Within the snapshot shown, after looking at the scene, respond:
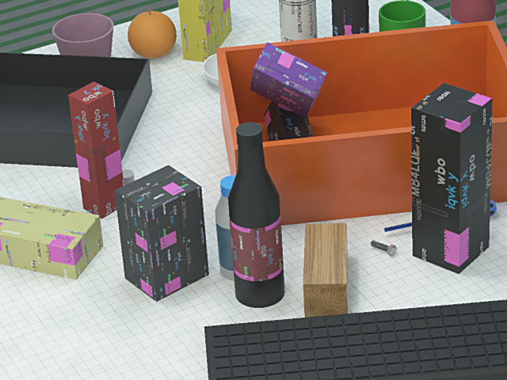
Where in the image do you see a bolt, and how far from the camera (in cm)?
(384, 247), 216.2 cm

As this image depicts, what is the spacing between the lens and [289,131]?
2.32 m

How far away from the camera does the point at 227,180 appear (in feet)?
6.85

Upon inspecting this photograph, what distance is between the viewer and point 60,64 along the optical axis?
252.4cm

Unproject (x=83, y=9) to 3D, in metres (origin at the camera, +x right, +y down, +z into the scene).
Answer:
(-0.439, -0.468, 4.556)

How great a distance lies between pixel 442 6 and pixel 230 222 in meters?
2.52

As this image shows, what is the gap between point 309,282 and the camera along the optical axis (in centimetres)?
204.2

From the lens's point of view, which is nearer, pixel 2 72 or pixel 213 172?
pixel 213 172

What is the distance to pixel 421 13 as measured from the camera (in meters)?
2.53

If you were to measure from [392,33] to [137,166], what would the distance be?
1.274 ft

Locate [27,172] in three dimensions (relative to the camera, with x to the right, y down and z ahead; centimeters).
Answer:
(-30.3, -2.3, 236.5)

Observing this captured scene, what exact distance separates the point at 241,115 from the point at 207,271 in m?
0.35

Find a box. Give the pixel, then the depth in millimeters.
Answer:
[287,80], 2200 millimeters

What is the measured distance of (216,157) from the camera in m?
2.37

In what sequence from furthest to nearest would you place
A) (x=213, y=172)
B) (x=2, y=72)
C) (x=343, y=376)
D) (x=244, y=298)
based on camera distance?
(x=2, y=72) → (x=213, y=172) → (x=244, y=298) → (x=343, y=376)

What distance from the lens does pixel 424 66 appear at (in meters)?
2.41

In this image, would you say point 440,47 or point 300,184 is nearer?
point 300,184

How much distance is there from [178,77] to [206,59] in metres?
0.05

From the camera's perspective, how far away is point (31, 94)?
2.53 meters
